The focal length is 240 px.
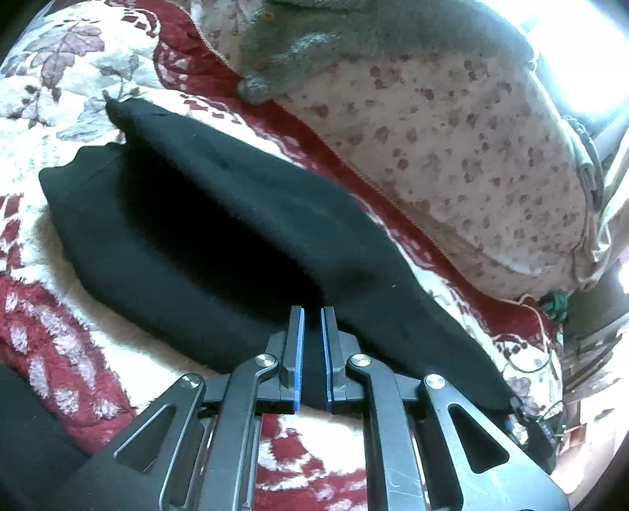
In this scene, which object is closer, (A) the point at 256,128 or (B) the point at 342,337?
(B) the point at 342,337

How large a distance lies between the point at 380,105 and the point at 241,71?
0.261 meters

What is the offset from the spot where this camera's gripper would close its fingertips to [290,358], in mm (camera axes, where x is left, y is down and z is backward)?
(7, 0, 53)

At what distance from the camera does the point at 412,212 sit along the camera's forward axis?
438mm

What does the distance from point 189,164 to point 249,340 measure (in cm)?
11.2

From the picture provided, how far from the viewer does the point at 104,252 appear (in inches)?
3.78

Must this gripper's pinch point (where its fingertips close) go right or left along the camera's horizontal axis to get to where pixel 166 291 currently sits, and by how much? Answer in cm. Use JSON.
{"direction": "left", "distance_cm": 7.9}

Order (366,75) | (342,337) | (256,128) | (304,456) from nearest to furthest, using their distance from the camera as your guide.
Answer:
(342,337), (304,456), (256,128), (366,75)

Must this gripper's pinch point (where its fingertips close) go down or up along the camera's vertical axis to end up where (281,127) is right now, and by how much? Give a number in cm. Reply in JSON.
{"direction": "up", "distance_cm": 24.6}

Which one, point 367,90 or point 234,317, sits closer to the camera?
point 234,317

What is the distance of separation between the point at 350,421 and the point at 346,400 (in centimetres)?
13.5

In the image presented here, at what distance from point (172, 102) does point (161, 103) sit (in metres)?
0.019

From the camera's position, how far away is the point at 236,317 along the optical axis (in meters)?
0.134

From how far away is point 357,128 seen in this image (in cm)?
38.1

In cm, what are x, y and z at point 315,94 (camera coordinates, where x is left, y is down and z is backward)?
(-0.7, -28.8, -35.8)

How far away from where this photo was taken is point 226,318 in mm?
130

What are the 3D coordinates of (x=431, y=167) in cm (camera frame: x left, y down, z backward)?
(-23.0, -17.3, -40.3)

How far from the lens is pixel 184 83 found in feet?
0.926

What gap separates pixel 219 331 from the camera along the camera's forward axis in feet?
0.404

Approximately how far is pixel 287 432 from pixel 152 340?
109 mm

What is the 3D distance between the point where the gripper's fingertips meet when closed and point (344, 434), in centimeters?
11.2

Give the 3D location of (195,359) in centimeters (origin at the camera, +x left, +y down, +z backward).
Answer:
(6.8, 6.0, -12.2)

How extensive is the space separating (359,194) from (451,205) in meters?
0.214

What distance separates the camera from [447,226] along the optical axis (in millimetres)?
441

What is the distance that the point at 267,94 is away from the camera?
331 mm

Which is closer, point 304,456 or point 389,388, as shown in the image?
point 389,388

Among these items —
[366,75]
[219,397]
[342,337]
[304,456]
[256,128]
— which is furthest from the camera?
[366,75]
